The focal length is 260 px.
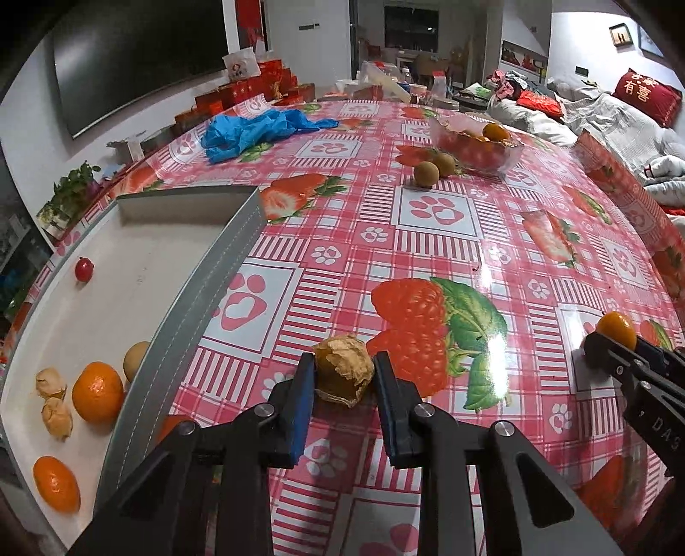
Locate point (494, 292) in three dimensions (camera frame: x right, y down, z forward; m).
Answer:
(0.098, 0.000, 0.154)

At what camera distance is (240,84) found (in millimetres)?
1385

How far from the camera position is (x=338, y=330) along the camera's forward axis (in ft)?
0.466

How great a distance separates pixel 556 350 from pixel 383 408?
0.416 ft

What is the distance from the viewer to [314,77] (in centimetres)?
318.6

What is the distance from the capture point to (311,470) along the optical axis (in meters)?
0.097

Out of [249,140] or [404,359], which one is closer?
[404,359]

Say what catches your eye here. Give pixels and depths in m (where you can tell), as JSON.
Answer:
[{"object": "husked berry", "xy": [343, 370], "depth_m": 0.103}, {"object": "mandarin", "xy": [97, 392]}, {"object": "tan round fruit", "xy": [136, 360]}, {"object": "tablecloth", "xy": [437, 240], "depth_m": 0.186}, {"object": "red cushion", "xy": [647, 96]}]

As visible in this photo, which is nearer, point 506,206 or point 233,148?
point 506,206

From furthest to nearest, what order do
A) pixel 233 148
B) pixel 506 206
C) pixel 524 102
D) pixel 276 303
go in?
pixel 524 102 > pixel 233 148 > pixel 506 206 > pixel 276 303

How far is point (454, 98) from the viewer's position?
0.577m

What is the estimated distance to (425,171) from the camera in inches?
8.75

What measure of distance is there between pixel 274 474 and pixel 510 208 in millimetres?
284

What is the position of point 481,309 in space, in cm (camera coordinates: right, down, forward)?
(8.4, 1.0, 14.7)

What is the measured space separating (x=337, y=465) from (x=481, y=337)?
0.336ft

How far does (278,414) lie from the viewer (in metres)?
0.076

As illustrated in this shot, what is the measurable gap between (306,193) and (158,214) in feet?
0.515

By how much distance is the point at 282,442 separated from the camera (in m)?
0.065
